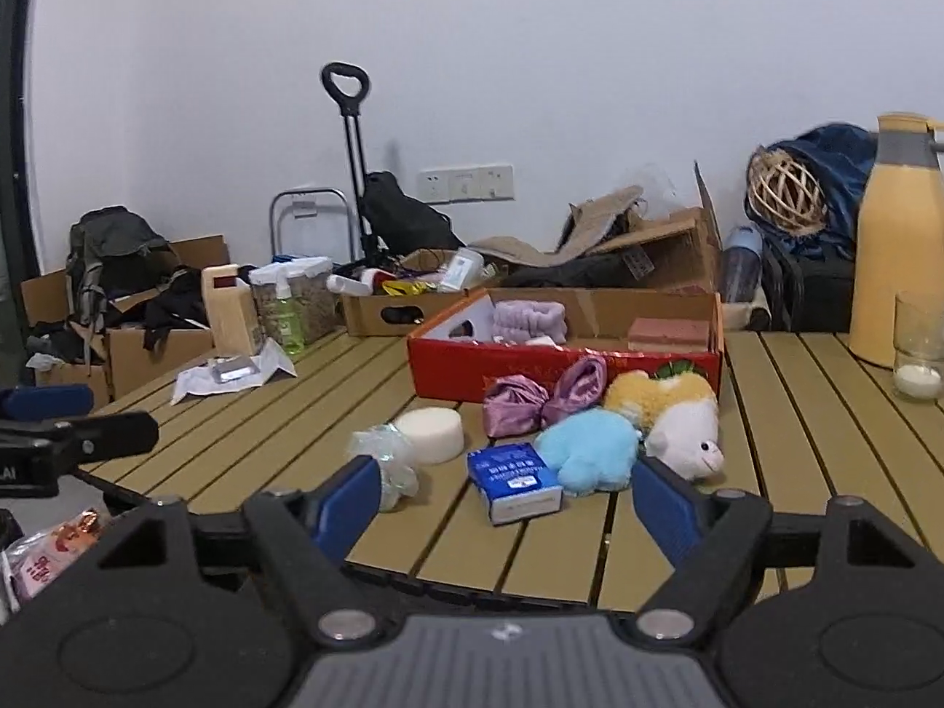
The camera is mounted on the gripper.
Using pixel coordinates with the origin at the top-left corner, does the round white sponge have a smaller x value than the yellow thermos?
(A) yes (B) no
A

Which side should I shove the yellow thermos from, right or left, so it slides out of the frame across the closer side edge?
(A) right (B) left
B

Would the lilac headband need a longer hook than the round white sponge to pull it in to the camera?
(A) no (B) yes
B

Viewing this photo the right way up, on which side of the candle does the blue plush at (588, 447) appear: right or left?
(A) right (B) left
B

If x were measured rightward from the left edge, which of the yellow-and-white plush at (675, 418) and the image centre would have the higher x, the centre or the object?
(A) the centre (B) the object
B

